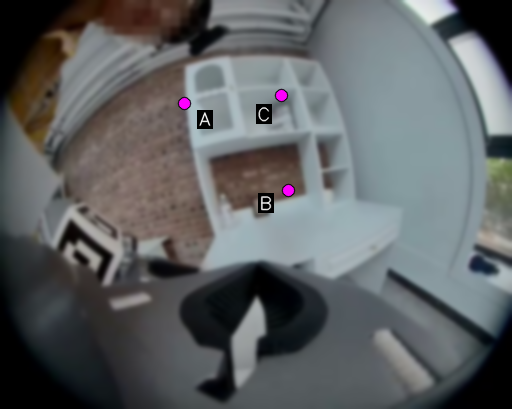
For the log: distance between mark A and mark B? 118.6 cm.
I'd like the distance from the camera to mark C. 65.5 cm.
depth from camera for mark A 77.2 cm.
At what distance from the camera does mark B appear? 99.7 cm.
